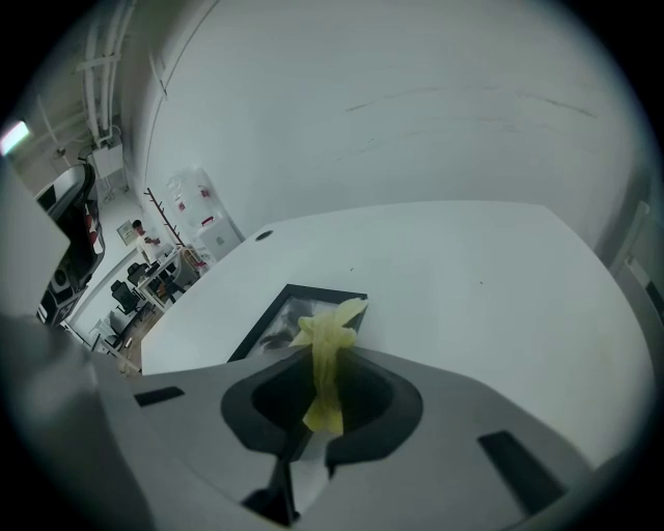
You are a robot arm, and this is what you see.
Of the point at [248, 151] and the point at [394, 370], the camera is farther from the point at [248, 151].
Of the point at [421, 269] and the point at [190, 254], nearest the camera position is the point at [421, 269].
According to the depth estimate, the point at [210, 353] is 174 millimeters from the camera.
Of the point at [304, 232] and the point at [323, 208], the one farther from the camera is the point at [323, 208].
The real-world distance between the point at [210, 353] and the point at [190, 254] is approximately 2586 millimeters.
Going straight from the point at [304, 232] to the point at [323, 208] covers 405 millimeters.
